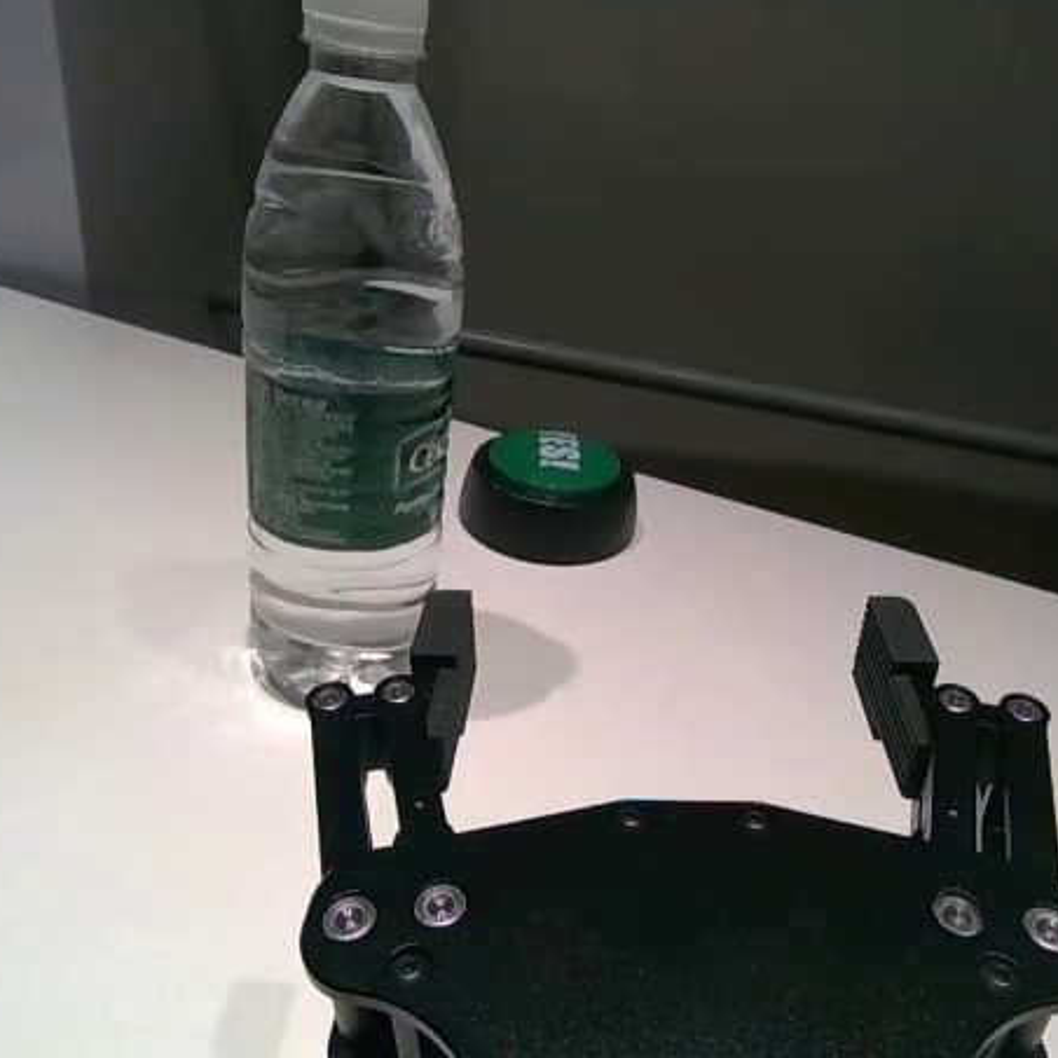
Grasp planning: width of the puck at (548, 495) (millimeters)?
Probably around 78 mm.
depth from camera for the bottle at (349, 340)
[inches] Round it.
That's 10 in.
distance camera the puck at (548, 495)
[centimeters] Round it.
Close to 40 cm.
